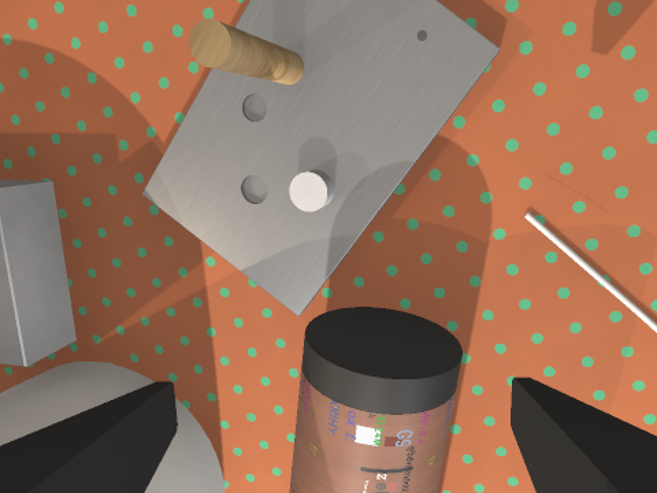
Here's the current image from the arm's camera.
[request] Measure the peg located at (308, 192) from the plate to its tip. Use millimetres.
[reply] Approximately 12mm
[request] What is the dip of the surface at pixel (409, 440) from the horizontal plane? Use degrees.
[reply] Approximately 34 degrees
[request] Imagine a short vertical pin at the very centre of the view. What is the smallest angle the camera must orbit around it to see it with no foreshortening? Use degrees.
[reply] Approximately 69 degrees
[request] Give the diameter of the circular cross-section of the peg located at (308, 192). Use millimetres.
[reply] Approximately 18mm
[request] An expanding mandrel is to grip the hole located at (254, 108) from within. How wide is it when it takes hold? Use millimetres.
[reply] Approximately 13mm
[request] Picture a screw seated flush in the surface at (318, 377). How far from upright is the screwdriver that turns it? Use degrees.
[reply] Approximately 38 degrees
